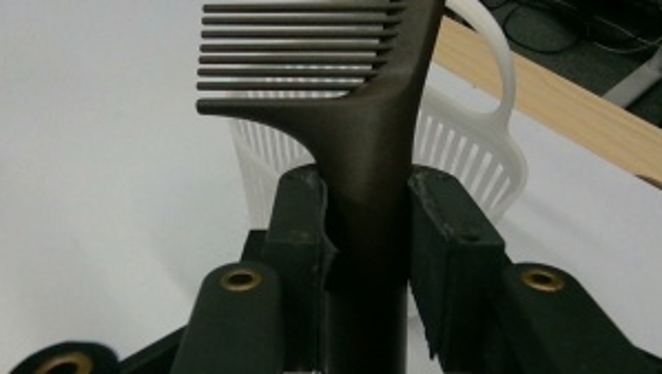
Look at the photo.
### Find a comb. Give the pixel, then the depth in millimeters.
x=361, y=87, 79 mm

### how far away is the point at x=122, y=78 from the camera in this shot
Report lengths in millimeters.
around 377 mm

